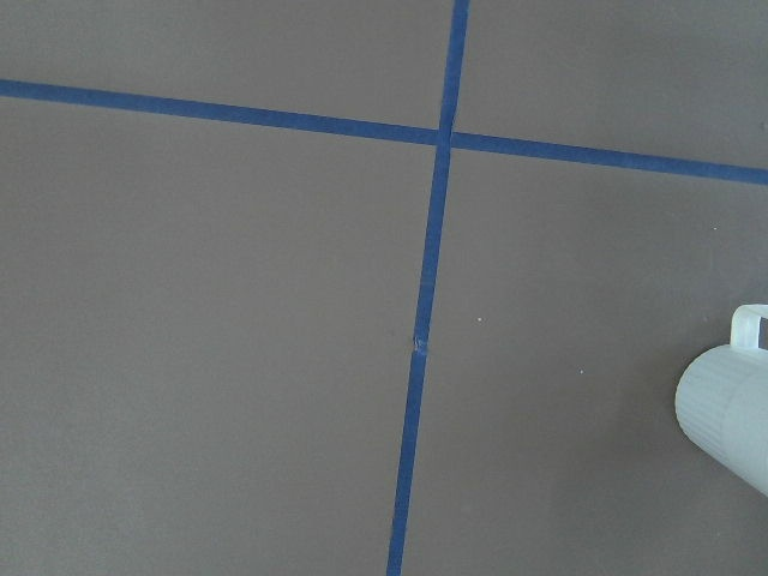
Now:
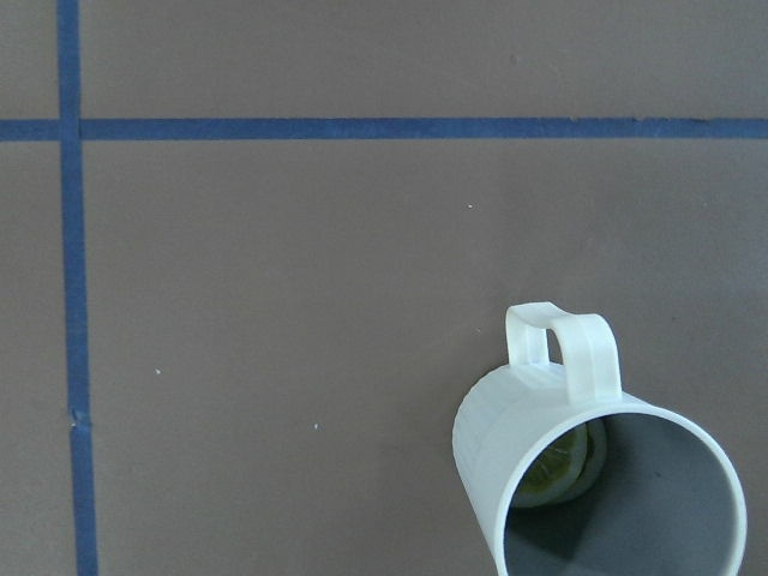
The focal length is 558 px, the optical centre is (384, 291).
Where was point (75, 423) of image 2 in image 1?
[416, 348]
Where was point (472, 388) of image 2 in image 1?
[696, 358]
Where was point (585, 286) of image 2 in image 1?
out of view
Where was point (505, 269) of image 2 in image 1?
[731, 276]
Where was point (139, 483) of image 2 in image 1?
[453, 395]
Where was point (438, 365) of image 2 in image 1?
[673, 339]
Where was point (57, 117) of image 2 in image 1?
[437, 128]
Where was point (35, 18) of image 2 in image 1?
[432, 55]
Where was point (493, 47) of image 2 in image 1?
[750, 115]
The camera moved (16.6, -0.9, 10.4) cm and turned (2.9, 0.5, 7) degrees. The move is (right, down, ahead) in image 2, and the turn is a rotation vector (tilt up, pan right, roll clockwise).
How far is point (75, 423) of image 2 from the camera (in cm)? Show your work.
Match in image 1: (416, 348)
Lens distortion: small
With the camera's turn undone = (416, 348) rotated by (-2.9, -0.5, -7) degrees = (420, 373)
Disparity in x = 420 - 75 = 345 px
Pixels from centre = 420 - 384 = 36 px
Depth = (focal length * move right - pixels from centre * move ahead) / disparity = (558 * 16.6 - 36 * 10.4) / 345 = (9262.8 - 374.4) / 345 = 8888.4 / 345 = 25.8 cm
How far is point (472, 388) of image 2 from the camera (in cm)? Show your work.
Match in image 1: (696, 358)
Lens distortion: small
With the camera's turn undone = (696, 358) rotated by (-2.9, -0.5, -7) degrees = (699, 348)
Disparity in x = 699 - 472 = 227 px
Pixels from centre = 699 - 384 = 315 px
Depth = (focal length * move right - pixels from centre * move ahead) / disparity = (558 * 16.6 - 315 * 10.4) / 227 = (9262.8 - 3276) / 227 = 5986.8 / 227 = 26.4 cm
